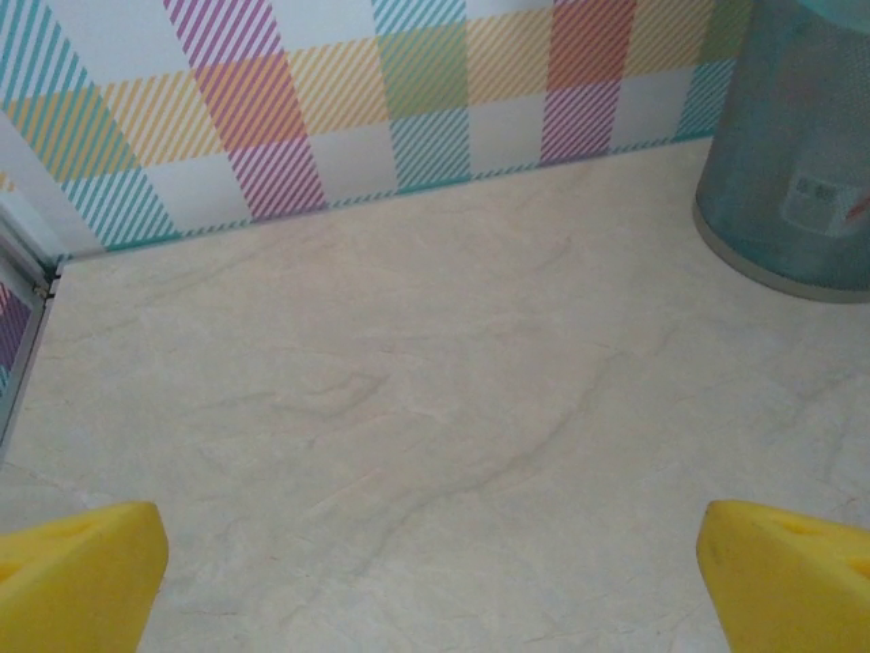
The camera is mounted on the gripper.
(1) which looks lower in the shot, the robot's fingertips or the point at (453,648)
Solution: the point at (453,648)
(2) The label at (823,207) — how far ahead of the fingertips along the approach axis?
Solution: approximately 0.329 meters
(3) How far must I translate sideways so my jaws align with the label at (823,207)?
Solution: right by 0.298 meters
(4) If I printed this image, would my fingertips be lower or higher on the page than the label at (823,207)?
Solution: lower
